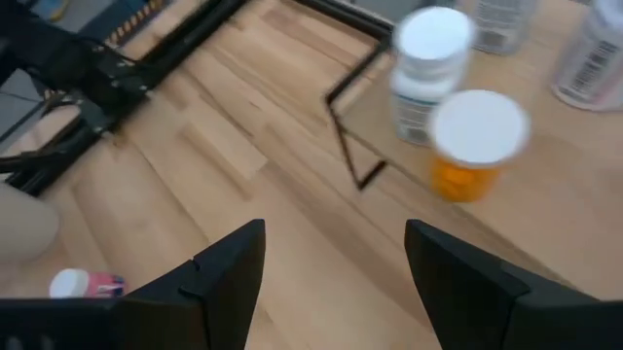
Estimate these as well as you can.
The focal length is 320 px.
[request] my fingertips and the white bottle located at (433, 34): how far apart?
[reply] 5 inches.
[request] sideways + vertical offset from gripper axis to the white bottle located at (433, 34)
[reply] 2 inches right; 3 inches up.
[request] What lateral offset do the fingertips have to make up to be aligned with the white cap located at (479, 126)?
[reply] 3 inches right.
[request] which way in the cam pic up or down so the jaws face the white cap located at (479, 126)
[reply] Up.
